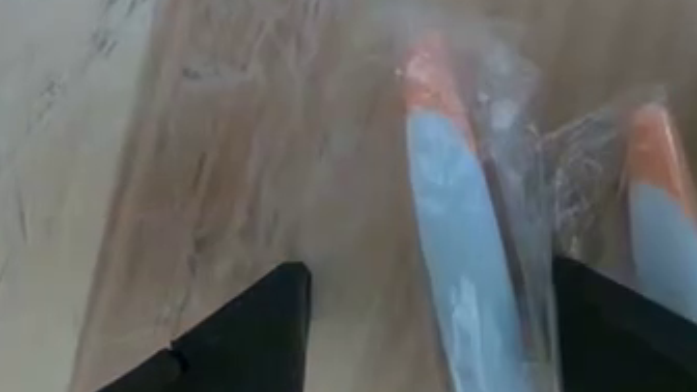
Q: How far does the camera sit from the point at x=191, y=337 (millimetres)? Return JSON.
A: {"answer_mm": 79}
Q: The point at x=650, y=361: more than 40 millimetres from the lens or not? Return JSON.
A: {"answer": true}
Q: In this photo, does the point at x=5, y=162 lie less than 81 millimetres from the point the shot was taken from? Return JSON.
A: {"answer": false}
Q: Could you estimate how far the point at x=32, y=71 is from the camera (millimetres)? Return JSON.
A: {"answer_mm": 103}
Q: Can you measure the point at x=191, y=337 to the point at x=650, y=361 (millimetres)? Return JSON.
A: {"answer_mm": 52}
Q: If you measured straight from the point at x=666, y=81 to the point at x=69, y=11 with a ruler, what would you get (millimetres)? Return JSON.
A: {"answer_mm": 92}
Q: What's the depth of the point at x=666, y=81 in this frame (millimetres)? Return JSON.
A: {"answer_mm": 102}
